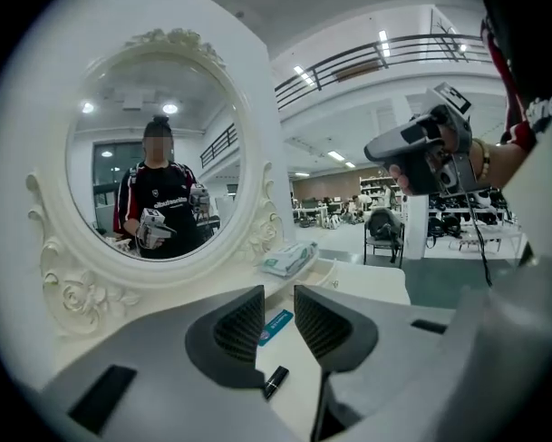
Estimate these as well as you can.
depth check: the blue pack at (276, 325) vs the surface at (309, 181), which is farther
The surface at (309, 181) is further away.

Let me know the depth of the surface at (220, 262). Report lengths in centimeters.
Looks like 31.6 cm.

Which of the surface at (236, 101) and the surface at (309, 100) is at the front, depth-wise?
That's the surface at (236, 101).

Give me the direct distance from the surface at (385, 224) to the blue pack at (276, 325). Report lengths in centimeters.
It comes to 166.9 cm.

How far back from the lens is the surface at (191, 276) in centimeters?
26.0 cm.

How far do you reckon the surface at (309, 100) is from the surface at (236, 101) in centimeters?
It's about 248.1 cm.

